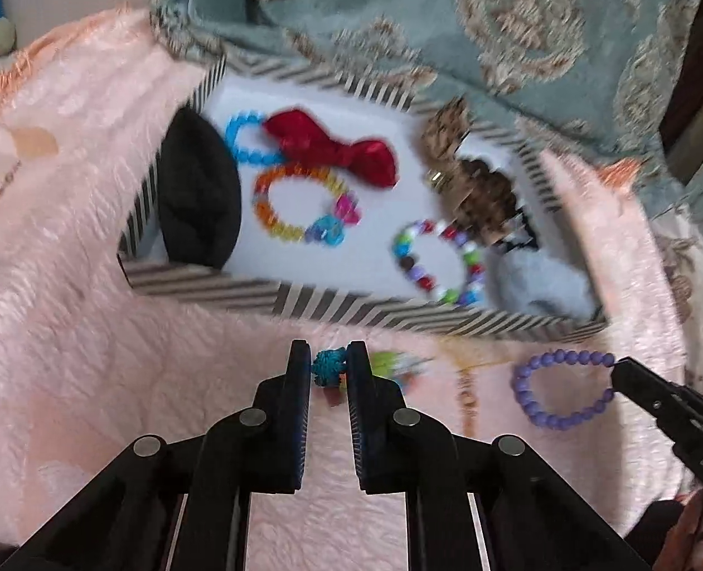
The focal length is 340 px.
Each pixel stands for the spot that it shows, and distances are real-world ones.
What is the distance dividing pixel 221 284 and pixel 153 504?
10.7 centimetres

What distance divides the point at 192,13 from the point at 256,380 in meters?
0.388

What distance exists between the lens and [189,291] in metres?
0.153

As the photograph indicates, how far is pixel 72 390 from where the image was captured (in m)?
0.118

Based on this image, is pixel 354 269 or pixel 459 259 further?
pixel 459 259

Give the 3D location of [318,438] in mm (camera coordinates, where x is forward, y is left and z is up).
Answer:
(152, 15, -73)

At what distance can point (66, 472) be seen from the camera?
0.099 meters

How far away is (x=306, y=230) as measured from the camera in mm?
206

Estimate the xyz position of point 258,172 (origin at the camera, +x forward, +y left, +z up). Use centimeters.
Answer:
(22.3, 6.4, 7.8)

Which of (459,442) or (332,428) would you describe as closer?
(459,442)

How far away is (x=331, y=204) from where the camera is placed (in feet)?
0.748

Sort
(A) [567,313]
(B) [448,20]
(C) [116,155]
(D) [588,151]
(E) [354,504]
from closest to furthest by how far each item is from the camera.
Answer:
(E) [354,504]
(C) [116,155]
(A) [567,313]
(B) [448,20]
(D) [588,151]

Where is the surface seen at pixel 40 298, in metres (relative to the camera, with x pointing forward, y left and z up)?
(0.117, 0.152, -0.008)

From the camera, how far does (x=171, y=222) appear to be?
146mm

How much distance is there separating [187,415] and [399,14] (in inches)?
17.86

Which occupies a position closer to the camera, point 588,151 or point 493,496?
point 493,496

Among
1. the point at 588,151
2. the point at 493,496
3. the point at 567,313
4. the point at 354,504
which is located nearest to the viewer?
the point at 493,496

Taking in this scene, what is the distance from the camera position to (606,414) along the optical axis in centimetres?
20.4

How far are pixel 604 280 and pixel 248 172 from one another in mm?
372

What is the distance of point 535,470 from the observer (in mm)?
60

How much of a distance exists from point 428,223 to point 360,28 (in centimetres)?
28.2

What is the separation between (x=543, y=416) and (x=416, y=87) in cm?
36.0

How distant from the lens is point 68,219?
5.48 inches
